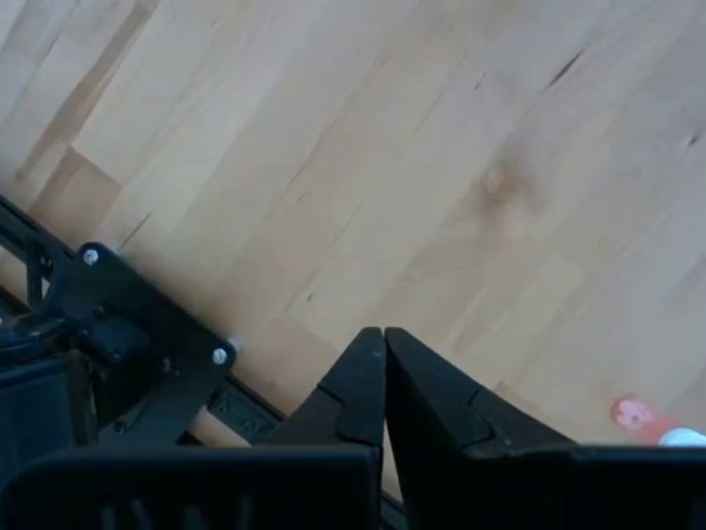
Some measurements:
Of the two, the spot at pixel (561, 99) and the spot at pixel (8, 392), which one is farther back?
the spot at pixel (561, 99)
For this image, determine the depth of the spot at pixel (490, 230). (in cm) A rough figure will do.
approximately 31 cm
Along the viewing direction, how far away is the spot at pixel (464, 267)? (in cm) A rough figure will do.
approximately 31 cm
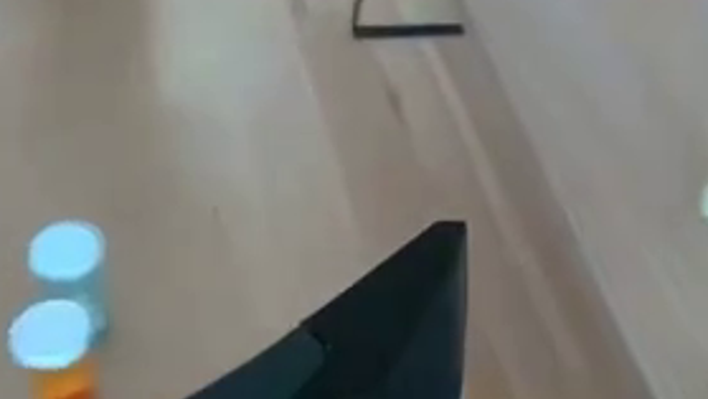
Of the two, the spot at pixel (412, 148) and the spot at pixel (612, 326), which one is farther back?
the spot at pixel (412, 148)
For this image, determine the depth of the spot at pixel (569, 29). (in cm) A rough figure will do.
approximately 38 cm
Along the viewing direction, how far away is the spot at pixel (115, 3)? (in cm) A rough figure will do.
approximately 58 cm
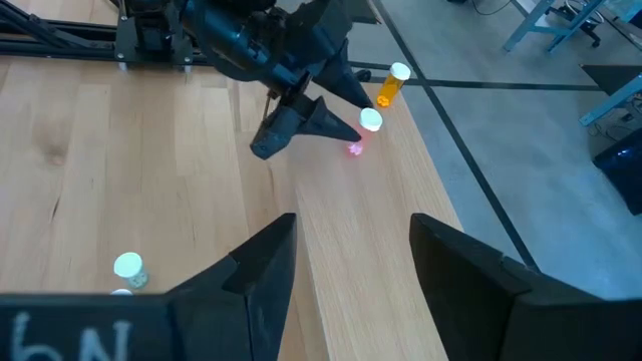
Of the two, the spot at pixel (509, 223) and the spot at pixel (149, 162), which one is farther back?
the spot at pixel (509, 223)
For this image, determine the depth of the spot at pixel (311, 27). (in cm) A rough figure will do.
approximately 25 cm
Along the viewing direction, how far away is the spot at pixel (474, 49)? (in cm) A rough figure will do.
approximately 282 cm
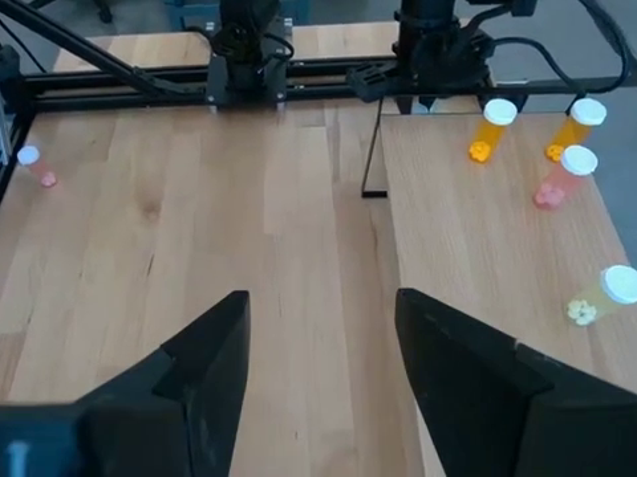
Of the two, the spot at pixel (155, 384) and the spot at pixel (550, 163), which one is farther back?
the spot at pixel (550, 163)
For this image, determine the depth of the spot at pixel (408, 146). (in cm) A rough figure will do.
approximately 44 cm
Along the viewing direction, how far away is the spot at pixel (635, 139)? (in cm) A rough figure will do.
approximately 173 cm
